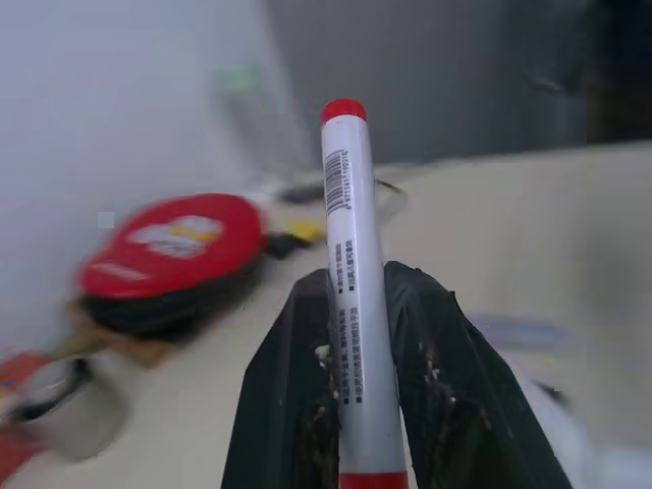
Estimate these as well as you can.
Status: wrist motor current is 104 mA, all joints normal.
Input: Which sits further from the lens, the spot at (x=375, y=241) or the spot at (x=35, y=375)? Tell me briefly.
Output: The spot at (x=35, y=375), by depth.
Input: What's the distance from my viewpoint to the red marker at (x=348, y=286)? Tell me briefly.
Output: About 93 mm from the camera.
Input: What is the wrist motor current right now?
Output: 104 mA
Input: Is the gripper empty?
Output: No, the gripper is holding a white marker with a red end.
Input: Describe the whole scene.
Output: Two dark gripper fingers hold a white marker with red ends upright over a pale tabletop. The background is blurry, with a round red and black item and a grey cup-like object on the left, and a pale purplish object on the right.
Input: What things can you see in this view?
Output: A white and red marker, black gripper fingers, a round red and black item, a grey cup-like object and a pale table.
